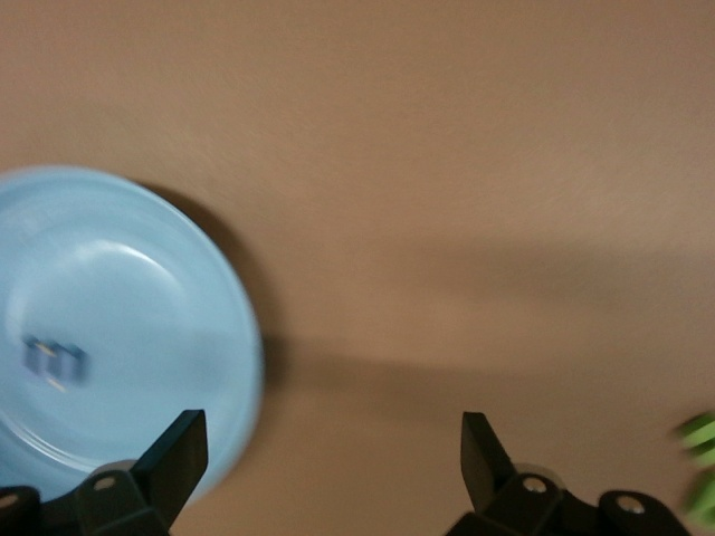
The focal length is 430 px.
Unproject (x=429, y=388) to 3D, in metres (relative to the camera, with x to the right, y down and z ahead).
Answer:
(0.040, 0.067, 0.252)

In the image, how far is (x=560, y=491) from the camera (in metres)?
0.10

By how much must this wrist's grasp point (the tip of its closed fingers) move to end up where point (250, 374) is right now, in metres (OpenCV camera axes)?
(-0.048, -0.008, 0.065)

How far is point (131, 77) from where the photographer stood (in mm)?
237

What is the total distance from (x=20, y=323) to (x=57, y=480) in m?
0.10

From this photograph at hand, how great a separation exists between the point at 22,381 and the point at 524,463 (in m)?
0.30

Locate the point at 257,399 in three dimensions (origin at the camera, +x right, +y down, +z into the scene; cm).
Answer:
(-6.2, 7.5, 25.7)

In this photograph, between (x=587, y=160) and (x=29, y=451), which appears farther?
(x=29, y=451)

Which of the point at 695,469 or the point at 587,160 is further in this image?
the point at 695,469

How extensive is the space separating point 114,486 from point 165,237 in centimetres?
15.9

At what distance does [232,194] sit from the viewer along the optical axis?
0.24m

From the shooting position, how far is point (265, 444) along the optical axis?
0.26m

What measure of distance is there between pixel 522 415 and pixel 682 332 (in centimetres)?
10.1

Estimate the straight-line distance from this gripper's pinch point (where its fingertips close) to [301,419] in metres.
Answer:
0.10

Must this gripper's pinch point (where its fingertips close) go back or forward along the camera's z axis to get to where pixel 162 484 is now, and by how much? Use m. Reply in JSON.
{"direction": "back", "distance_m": 0.046}

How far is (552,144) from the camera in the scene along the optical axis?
0.23m

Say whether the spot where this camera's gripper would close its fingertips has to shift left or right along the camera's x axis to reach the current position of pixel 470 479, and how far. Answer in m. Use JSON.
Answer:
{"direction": "right", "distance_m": 0.045}

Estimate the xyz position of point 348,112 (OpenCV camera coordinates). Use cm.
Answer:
(-0.7, -8.7, 23.5)

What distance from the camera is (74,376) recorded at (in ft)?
0.83

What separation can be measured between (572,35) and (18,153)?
312 mm

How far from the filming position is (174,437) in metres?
0.13

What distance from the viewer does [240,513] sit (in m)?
0.27

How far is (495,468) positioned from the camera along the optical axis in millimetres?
114

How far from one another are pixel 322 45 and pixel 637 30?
16.5cm
